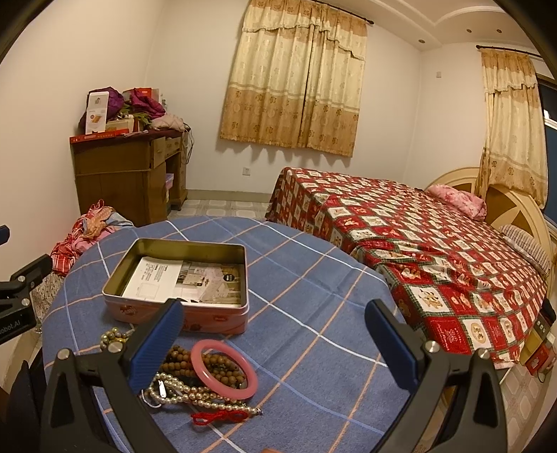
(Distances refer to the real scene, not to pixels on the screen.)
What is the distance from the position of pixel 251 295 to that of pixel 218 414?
0.660 ft

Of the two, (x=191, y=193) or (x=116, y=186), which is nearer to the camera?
(x=116, y=186)

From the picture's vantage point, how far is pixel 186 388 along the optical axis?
146 mm

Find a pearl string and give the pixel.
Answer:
[194,396]

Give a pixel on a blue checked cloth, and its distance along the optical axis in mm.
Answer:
[307, 281], 377 mm

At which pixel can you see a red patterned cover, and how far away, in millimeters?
(421, 238), 634 millimeters

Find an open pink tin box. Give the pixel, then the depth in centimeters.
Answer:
(180, 281), 32.0 centimeters

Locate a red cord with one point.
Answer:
(215, 417)

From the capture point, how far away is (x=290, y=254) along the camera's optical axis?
1.455ft

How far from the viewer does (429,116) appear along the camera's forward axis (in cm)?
205.3

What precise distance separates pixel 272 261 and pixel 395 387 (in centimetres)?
31.1

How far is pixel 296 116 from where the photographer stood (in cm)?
209.6

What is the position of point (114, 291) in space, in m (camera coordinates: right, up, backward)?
(-0.236, -0.090, -0.237)

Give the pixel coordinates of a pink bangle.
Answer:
(224, 369)

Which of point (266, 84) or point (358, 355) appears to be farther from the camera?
point (266, 84)

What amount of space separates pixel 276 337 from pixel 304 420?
0.396 feet

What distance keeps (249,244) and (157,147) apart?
1.038 meters

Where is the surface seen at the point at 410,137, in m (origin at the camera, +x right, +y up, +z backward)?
(1.826, 1.256, -2.433)

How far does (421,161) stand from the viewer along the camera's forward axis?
2.292 m

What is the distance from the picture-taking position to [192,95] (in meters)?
1.827

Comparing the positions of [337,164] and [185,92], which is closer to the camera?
[185,92]

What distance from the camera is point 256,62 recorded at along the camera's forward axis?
5.754ft

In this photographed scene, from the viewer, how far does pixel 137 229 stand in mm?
423
